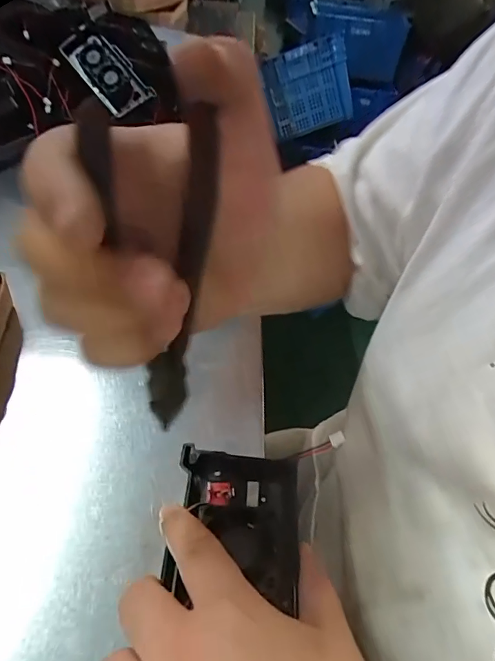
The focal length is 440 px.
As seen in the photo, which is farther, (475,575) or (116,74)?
(116,74)

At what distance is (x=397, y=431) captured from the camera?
266 mm

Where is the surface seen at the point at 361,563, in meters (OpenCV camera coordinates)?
(0.070, 0.142, 0.266)

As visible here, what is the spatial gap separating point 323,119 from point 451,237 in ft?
5.802

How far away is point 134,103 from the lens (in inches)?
25.41

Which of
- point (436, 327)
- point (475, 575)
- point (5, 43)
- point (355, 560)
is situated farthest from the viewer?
point (5, 43)

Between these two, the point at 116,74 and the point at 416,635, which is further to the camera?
the point at 116,74

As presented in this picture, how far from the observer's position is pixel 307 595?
0.201 m

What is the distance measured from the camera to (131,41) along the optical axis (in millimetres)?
642

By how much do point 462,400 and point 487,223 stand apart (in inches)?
3.52

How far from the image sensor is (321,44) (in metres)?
1.657

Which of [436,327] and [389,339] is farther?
[389,339]

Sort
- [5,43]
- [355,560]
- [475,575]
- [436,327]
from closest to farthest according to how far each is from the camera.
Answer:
[475,575] → [436,327] → [355,560] → [5,43]

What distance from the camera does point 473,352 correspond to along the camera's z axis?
8.49 inches

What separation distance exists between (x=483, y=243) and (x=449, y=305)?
0.119 ft

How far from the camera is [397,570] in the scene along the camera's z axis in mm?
244

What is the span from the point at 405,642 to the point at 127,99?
2.284ft

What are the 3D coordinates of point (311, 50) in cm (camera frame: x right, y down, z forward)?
(24.8, -108.6, 169.0)

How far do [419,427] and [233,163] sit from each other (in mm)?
176

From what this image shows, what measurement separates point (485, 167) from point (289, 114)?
6.009 ft

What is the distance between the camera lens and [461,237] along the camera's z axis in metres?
0.231

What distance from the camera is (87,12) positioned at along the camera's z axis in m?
0.646

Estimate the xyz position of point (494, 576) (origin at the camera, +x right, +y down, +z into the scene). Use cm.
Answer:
(11.4, 11.4, 20.1)
